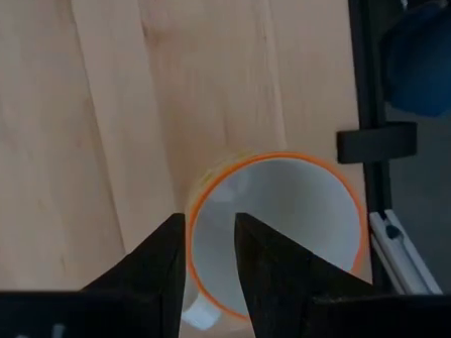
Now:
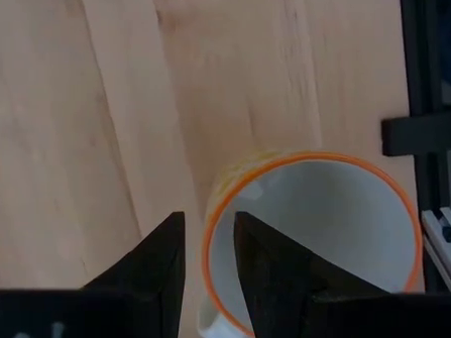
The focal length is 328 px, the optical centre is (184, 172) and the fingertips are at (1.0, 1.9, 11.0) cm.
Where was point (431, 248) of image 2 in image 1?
[377, 244]
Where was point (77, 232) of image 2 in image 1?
[58, 232]
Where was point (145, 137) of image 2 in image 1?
[128, 140]
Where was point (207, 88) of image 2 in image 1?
[186, 97]
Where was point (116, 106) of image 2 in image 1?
[102, 111]
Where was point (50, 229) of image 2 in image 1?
[32, 229]
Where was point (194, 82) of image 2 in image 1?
[174, 91]
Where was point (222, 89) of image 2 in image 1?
[199, 98]
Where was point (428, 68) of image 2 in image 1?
[374, 89]
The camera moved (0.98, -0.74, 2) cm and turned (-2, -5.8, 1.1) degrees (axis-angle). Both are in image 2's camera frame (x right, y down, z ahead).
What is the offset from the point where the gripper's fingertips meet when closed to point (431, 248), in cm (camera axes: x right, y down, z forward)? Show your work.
Same point in image 1: (377, 244)
Lens distortion: small
With the camera's turn undone = (377, 244) rotated by (2, 5.8, -1.1) degrees = (424, 232)
Parallax in y = 232 - 248 = -16 px
Pixels from centre = 232 - 172 = 60 px
Depth = (focal length * move down - pixels from centre * move ahead) / parallax = (328 * (-0.74) - 60 * 2) / (-16) = (-242.72 - 120) / (-16) = -362.72 / (-16) = 22.7 cm
Right of the camera ~ 17.4 cm
Down from the camera ~ 5.3 cm
From the fingertips = (right, down, depth) - fingertips = (17.4, 5.3, 22.7) - (1.0, 1.9, 11.0) = (16.4, 3.4, 11.7) cm
Between the fingers? no
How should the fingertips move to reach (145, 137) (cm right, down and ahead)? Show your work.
Same point in image 1: (128, 140)
Lens distortion: small
With the camera's turn undone = (128, 140) rotated by (2, 5.8, -1.1) degrees = (161, 130)
Parallax in x = 161 - 145 = 16 px
Pixels from centre = 161 - 184 = -23 px
Depth = (focal length * move right - pixels from centre * move ahead) / parallax = (328 * 0.98 - (-23) * 2) / 16 = (321.44 - (-46)) / 16 = 367.44 / 16 = 23.0 cm
Right of the camera = (x - centre x) * depth / focal length = (145 - 184) * 23.0 / 328 = -2.7 cm
Down from the camera = (y - centre y) * depth / focal length = (137 - 172) * 23.0 / 328 = -2.5 cm
From the fingertips = (right, down, depth) - fingertips = (-2.7, -2.5, 23.0) - (1.0, 1.9, 11.0) = (-3.7, -4.4, 12.0) cm
Between the fingers? no
